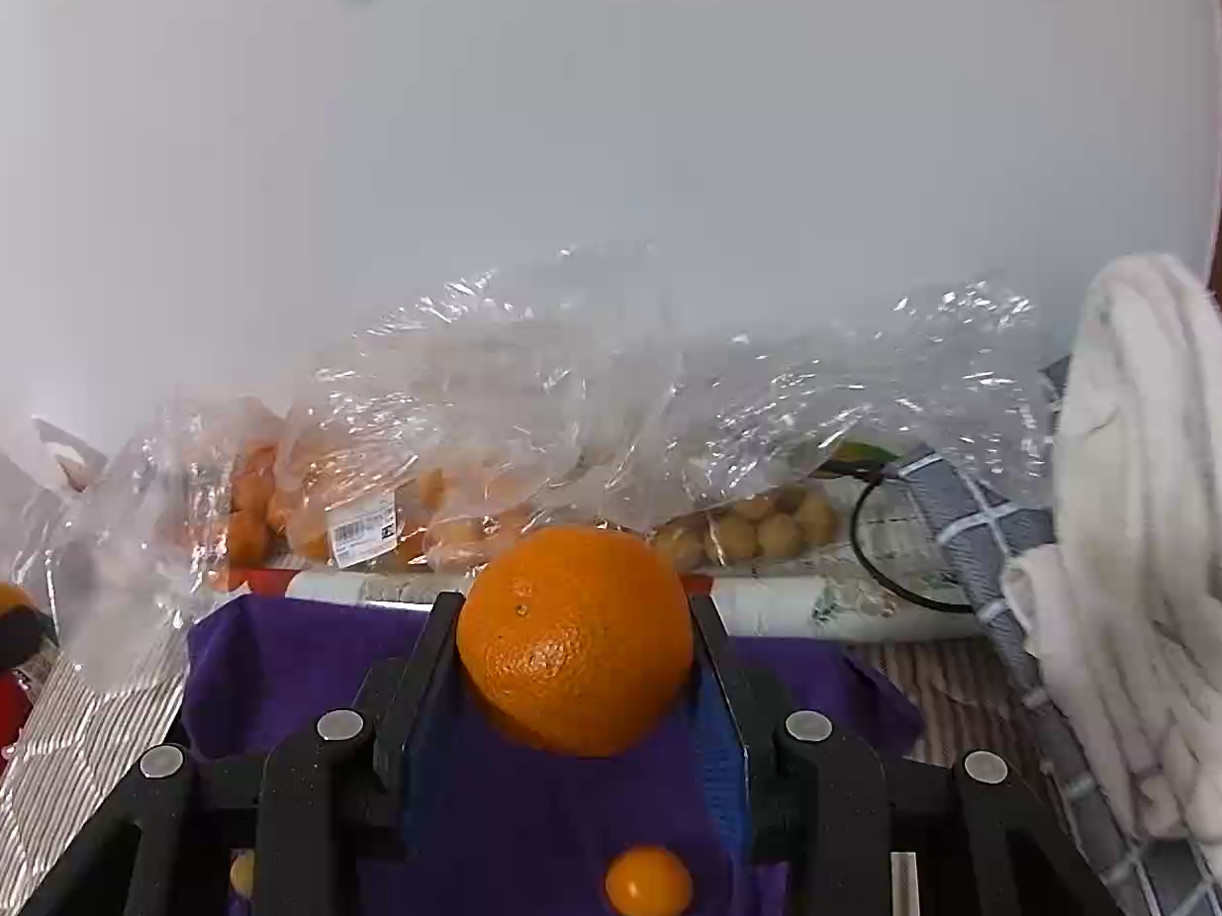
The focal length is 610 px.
the bigger orange @ 575,640 physical width (centimetres): 4.0
camera-nearest of the bigger orange @ 575,640 and the small orange fruit @ 649,885: bigger orange
